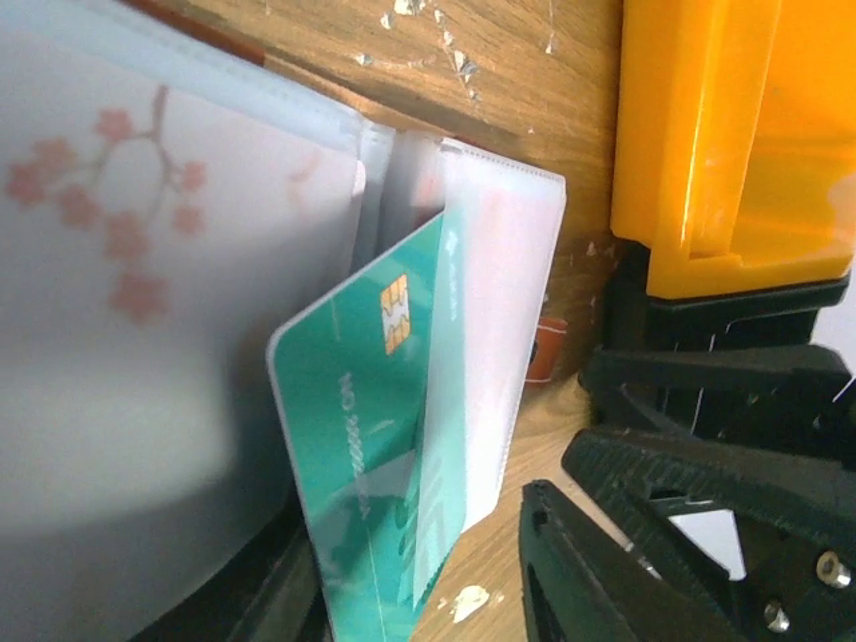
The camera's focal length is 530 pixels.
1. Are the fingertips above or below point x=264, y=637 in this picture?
Above.
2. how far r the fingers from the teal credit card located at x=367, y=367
Approximately 3.6 cm.
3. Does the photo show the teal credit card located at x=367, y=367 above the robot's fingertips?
Yes.
